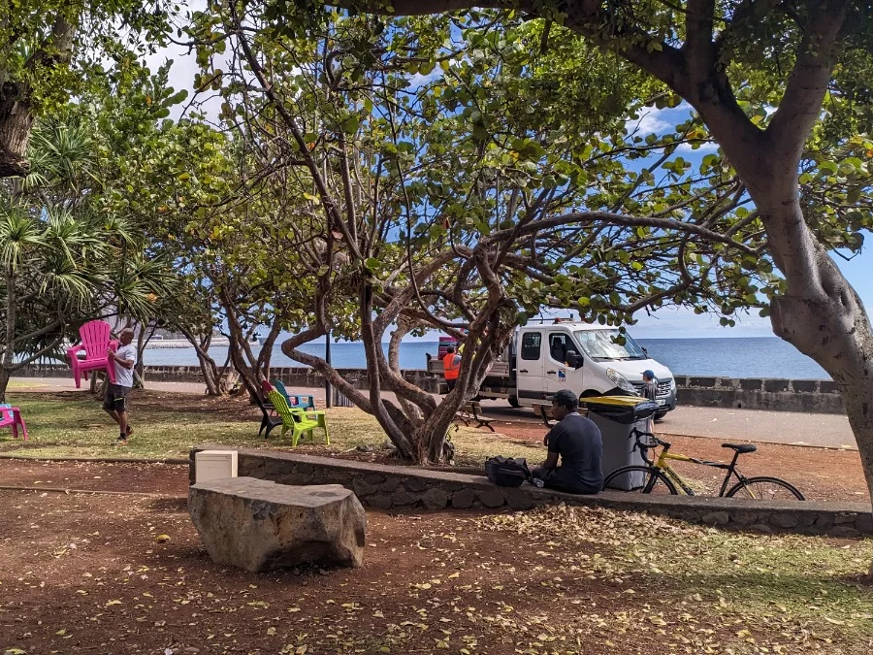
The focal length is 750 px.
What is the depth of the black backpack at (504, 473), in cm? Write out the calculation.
Opposite edges: (483, 469), (530, 474)
Real size ≈ 38.7 cm
Size in the image = √((530 − 483)² + (474 − 469)²) = 47 px
Distance from the camera = focal length × real size ÷ size in the image = 750 × 38.7 ÷ 47 = 617.6 cm
